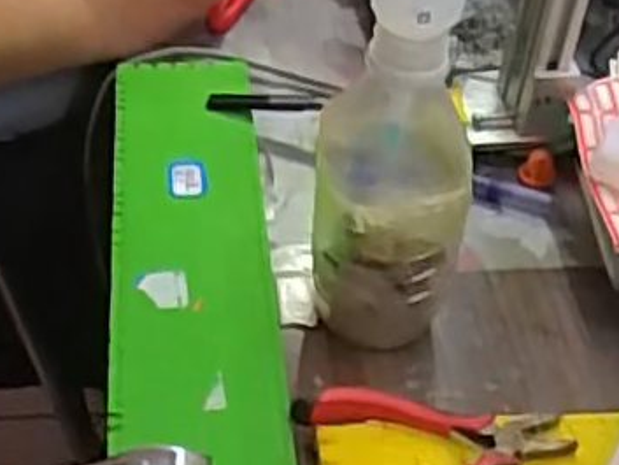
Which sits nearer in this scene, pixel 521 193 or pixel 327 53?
pixel 521 193

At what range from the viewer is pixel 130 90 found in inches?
26.84

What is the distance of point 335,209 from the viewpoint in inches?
19.14

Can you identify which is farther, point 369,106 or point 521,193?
point 521,193

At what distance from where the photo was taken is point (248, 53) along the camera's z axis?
2.423 ft

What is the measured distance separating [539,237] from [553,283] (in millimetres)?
34

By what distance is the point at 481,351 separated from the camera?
547mm

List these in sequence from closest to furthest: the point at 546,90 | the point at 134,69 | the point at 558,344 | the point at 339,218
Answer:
the point at 339,218
the point at 558,344
the point at 546,90
the point at 134,69

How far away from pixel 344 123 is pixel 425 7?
0.340 ft

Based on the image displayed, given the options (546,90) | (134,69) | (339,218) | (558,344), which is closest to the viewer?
(339,218)

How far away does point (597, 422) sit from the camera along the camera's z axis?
49.4 cm

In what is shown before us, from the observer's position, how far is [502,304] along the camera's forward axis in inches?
22.37

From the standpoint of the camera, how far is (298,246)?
59.5 cm

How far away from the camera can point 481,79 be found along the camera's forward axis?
0.675m

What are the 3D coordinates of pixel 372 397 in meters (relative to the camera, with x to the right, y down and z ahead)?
(0.028, 0.073, 0.484)

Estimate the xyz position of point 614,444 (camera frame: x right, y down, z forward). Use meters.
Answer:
(0.132, 0.093, 0.486)

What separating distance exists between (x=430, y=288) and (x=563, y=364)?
84mm

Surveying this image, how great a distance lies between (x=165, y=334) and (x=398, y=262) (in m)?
0.123

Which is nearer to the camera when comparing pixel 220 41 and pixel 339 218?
pixel 339 218

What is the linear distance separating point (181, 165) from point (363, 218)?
0.173 m

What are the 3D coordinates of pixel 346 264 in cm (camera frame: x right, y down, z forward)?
(1.7, 1.5, 50.0)

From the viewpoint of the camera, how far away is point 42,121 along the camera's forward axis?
0.767m

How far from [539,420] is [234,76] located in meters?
0.314
